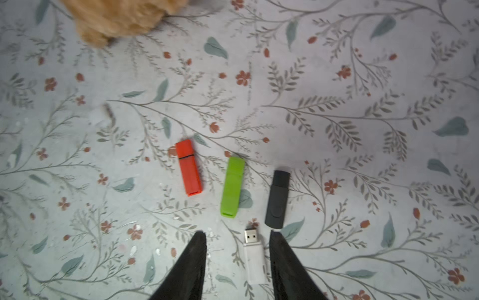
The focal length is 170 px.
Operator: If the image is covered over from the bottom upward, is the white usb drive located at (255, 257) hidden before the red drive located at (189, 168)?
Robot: yes
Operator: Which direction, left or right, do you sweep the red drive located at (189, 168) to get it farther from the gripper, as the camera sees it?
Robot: left
